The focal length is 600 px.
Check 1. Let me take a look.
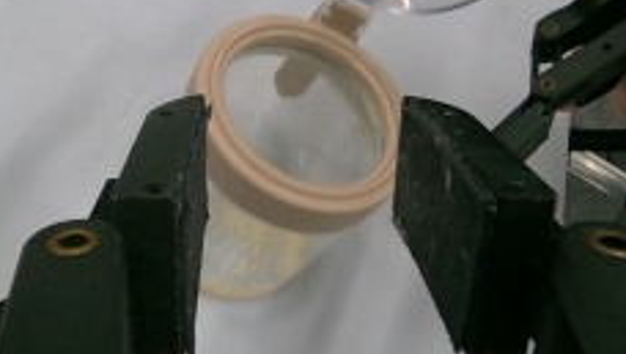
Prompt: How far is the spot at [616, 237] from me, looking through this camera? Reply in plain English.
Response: That's 7.7 centimetres.

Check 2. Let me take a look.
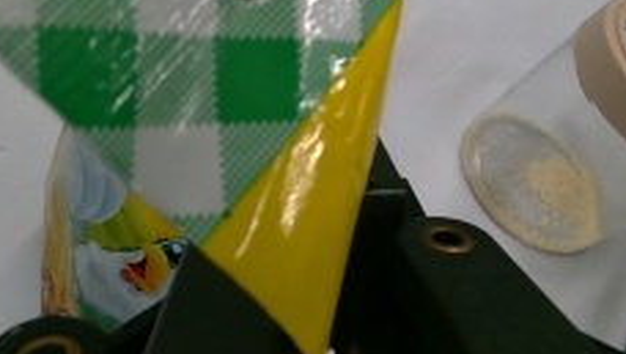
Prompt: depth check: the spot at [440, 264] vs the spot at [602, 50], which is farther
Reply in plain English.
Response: The spot at [602, 50], by depth.

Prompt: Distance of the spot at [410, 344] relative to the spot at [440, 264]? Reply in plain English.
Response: Looks like 1.2 centimetres.

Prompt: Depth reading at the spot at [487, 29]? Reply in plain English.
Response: 35.9 centimetres or so.

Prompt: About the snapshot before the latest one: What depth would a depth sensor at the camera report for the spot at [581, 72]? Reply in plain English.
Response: Maybe 22.2 centimetres.

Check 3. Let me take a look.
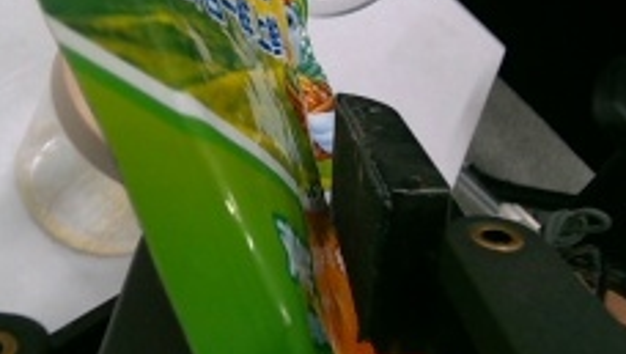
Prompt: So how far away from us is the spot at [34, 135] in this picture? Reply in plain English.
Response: 26.3 centimetres or so.

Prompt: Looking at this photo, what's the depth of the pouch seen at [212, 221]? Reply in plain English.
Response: 5.5 centimetres or so.

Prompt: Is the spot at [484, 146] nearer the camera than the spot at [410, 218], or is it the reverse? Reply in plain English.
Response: The spot at [410, 218], I think.

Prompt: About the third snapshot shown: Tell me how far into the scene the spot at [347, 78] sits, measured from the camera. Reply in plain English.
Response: Roughly 39.8 centimetres.

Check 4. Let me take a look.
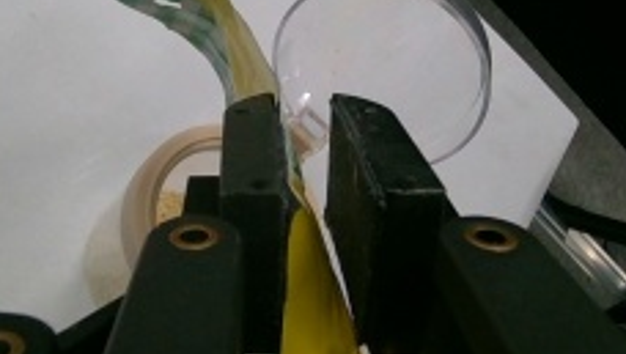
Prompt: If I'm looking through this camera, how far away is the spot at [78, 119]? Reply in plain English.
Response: Somewhere near 30.2 centimetres.

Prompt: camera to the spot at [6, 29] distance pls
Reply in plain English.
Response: Maybe 29.6 centimetres.

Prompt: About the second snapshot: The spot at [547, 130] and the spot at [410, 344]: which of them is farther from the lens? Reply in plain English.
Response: It would be the spot at [547, 130].

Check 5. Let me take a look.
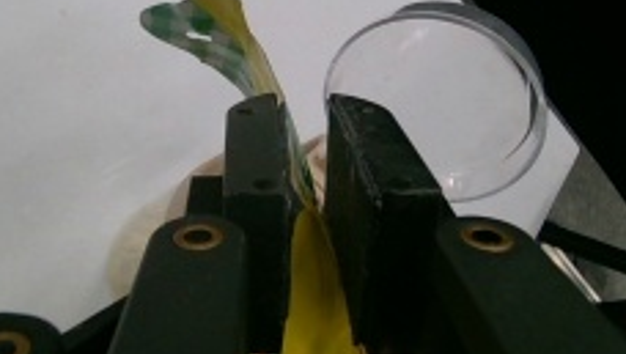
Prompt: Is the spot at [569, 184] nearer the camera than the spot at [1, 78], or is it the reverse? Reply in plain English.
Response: The spot at [1, 78] is nearer the lens.

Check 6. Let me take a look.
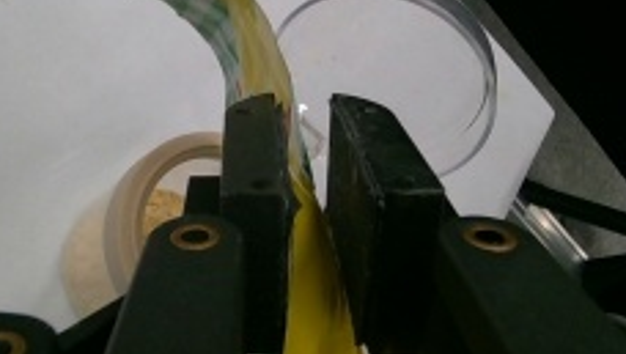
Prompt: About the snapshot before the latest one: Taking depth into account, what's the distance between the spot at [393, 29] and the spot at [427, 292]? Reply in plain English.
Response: It's about 14.1 centimetres.

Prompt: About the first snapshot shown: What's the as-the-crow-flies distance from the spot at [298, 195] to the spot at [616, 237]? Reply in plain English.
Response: Roughly 11.4 centimetres.

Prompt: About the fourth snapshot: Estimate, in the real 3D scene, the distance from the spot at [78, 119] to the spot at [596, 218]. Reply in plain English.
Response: About 134.1 centimetres.

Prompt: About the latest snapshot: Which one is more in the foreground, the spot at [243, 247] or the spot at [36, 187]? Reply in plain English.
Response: The spot at [243, 247] is the nearer one.

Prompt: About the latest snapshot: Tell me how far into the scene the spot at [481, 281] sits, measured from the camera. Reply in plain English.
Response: It's about 7.0 centimetres away.

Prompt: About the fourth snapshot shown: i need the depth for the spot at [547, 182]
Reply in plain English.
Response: Roughly 47.0 centimetres from the viewpoint.

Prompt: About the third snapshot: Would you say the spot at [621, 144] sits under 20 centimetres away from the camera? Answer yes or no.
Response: no

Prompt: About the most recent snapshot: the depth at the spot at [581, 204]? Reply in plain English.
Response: That's 140.5 centimetres.

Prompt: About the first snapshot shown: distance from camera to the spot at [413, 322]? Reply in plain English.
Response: It's about 29.2 centimetres away.

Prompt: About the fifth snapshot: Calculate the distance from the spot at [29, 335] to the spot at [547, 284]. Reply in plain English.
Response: Roughly 5.6 centimetres.

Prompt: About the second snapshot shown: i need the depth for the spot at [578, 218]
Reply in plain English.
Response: 26.6 centimetres.

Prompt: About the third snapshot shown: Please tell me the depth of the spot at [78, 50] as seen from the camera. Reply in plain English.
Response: About 5.1 centimetres.

